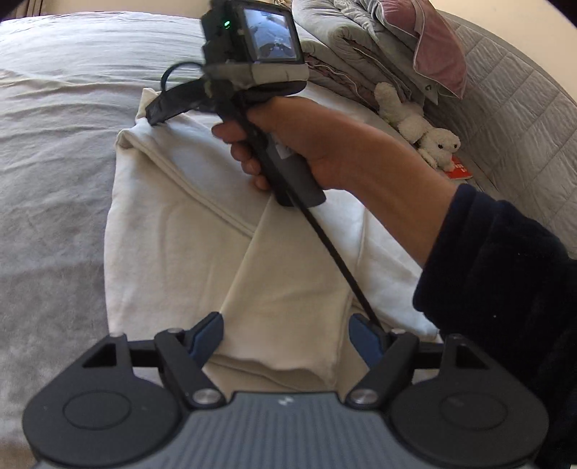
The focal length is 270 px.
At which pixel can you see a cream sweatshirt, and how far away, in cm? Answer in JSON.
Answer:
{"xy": [173, 231], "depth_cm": 18.5}

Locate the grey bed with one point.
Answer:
(54, 108)

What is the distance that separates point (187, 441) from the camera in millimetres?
41

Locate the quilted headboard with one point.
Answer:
[522,126]

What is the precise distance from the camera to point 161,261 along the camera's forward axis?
16.6 cm

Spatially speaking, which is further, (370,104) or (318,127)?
(370,104)

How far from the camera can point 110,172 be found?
19.2cm

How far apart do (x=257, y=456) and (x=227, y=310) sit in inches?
5.17

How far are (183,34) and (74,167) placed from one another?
2.429ft

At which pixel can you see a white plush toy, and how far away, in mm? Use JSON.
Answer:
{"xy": [426, 133], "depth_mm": 670}

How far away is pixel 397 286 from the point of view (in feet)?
0.850

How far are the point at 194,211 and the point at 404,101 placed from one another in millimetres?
923

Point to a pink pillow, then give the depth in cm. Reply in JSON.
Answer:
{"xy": [432, 47], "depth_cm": 48.8}

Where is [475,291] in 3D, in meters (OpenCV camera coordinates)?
(0.122, 0.024, 0.139)

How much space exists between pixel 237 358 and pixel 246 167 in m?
0.153

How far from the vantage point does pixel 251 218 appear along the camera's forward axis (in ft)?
0.724

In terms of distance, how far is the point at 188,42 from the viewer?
0.540 meters

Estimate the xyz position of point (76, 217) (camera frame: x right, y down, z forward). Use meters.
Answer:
(-0.155, -0.027, 0.155)

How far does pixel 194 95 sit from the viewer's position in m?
0.173

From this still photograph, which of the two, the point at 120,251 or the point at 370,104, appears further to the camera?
the point at 370,104

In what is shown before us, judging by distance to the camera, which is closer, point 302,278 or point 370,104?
point 302,278

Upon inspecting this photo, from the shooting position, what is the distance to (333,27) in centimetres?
54.9
